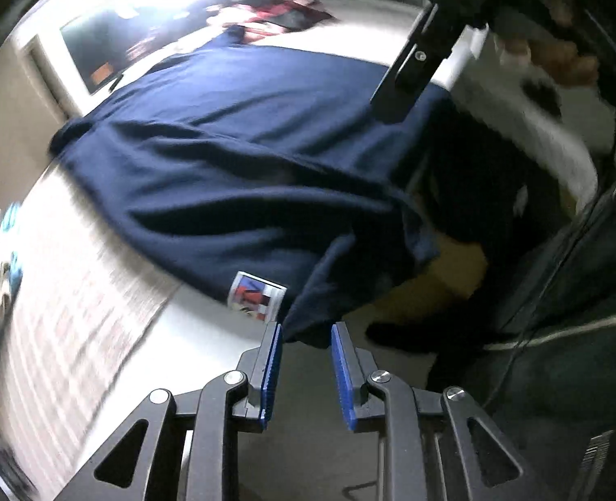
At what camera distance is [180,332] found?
0.467 feet

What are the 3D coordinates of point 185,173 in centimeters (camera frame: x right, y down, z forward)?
(-10.3, -6.7, 18.7)

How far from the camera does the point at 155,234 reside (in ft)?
0.536

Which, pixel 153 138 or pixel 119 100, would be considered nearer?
pixel 153 138

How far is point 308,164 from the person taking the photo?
0.173 metres

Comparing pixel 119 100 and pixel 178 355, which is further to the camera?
pixel 119 100

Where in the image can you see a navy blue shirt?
(237, 157)

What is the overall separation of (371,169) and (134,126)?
0.971ft

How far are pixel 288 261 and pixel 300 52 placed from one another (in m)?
0.356

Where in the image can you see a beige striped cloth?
(78, 296)

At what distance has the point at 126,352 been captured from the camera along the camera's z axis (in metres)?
0.132

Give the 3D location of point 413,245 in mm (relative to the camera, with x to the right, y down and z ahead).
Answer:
(68, -4, 151)

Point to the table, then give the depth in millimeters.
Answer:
[213,325], 146 millimeters

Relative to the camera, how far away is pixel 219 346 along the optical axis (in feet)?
0.462

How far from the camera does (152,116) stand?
0.245m

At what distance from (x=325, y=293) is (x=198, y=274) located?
81 millimetres

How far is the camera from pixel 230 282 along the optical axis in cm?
14.5

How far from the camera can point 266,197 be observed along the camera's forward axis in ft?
0.525

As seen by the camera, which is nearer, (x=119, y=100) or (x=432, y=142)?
(x=432, y=142)

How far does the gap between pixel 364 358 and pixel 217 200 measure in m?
0.138
